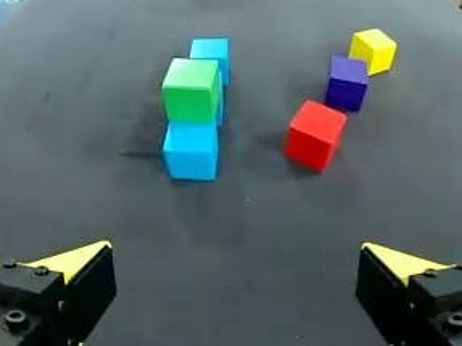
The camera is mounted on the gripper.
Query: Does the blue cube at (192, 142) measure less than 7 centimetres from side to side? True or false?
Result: true
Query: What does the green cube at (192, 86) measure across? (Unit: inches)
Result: 1.3 inches
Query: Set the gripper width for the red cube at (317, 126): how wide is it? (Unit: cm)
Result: 3.1 centimetres
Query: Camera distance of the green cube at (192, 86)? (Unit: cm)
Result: 19.7 centimetres
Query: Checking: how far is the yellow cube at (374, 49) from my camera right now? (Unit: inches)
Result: 10.8 inches
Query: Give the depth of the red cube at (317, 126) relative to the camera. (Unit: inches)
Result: 8.4 inches
